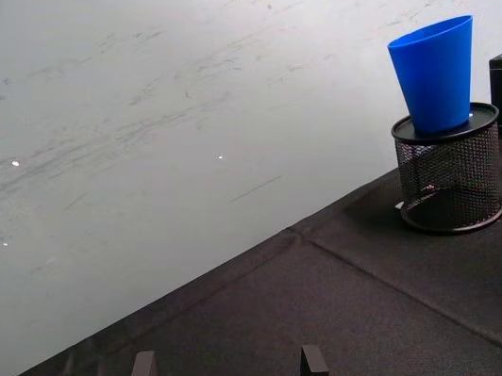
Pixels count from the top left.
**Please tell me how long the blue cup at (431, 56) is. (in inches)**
approximately 3.6 inches

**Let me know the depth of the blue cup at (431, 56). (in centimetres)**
approximately 29.4 centimetres

